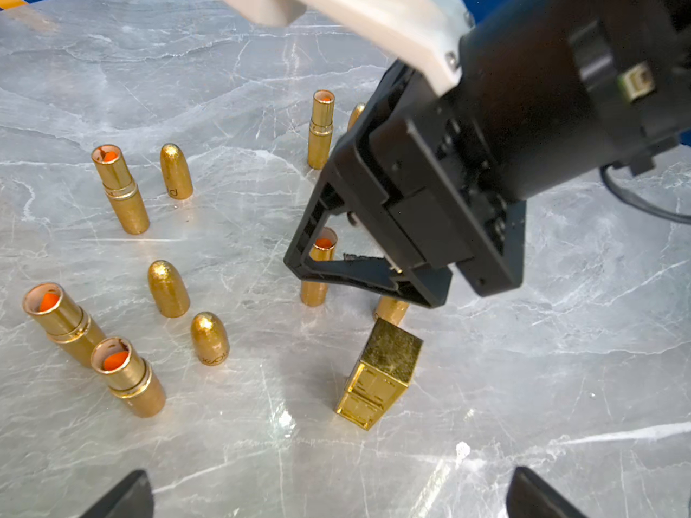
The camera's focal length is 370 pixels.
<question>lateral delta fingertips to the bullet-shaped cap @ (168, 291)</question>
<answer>3.8 in to the left</answer>
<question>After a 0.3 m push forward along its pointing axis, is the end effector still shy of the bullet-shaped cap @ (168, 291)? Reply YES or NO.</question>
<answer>NO</answer>
